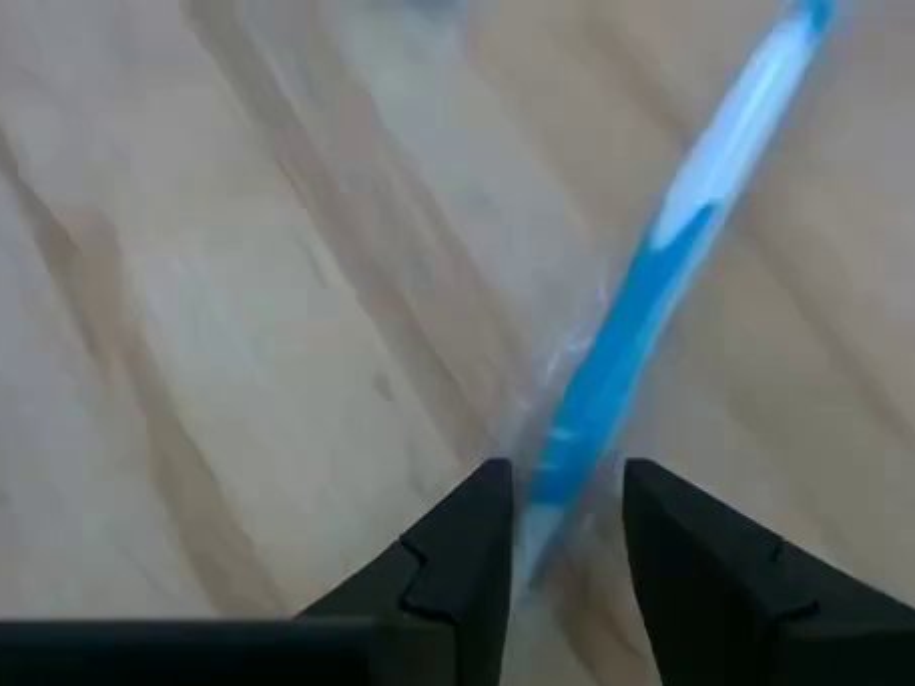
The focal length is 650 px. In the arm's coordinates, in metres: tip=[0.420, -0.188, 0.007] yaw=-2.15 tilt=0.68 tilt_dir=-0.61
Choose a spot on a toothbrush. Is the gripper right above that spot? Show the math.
Toothbrush: at (681, 239)
Going straight down, the gripper lands at: (564, 482)
Error right in the picture ~ 0.024 m
Error up in the picture ~ 0.044 m
Picture right, in the arm's axes = (cos(yaw), sin(yaw)) = (cos(-2.15), sin(-2.15)) = (-0.547, -0.837)
Picture up, in the arm's axes = (-sin(yaw), cos(yaw)) = (0.837, -0.547)
Move = error right * picture right + error up * picture up = 0.024 * (-0.547, -0.837) + 0.044 * (0.837, -0.547) = (0.024, -0.044) m
New position = tip + move = (0.420, -0.188) + (0.024, -0.044) = (0.444, -0.232) m
Length of the move = sqrt(0.024**2 + (-0.044)**2) = 0.050 m
Lined up (within 0.02 m)? 0.050 >= 0.02, so no
